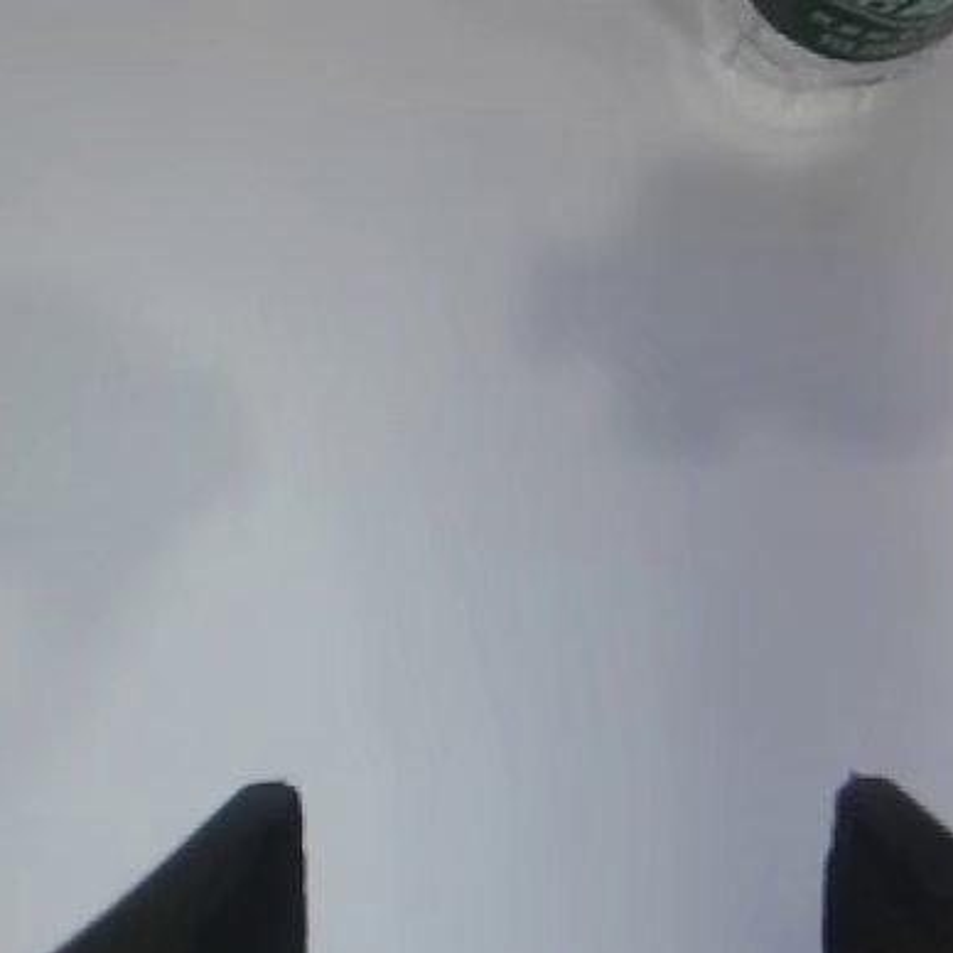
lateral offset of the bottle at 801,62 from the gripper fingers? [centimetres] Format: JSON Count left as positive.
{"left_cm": -4.9}
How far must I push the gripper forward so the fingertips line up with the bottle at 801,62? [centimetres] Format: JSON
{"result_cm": 16.6}
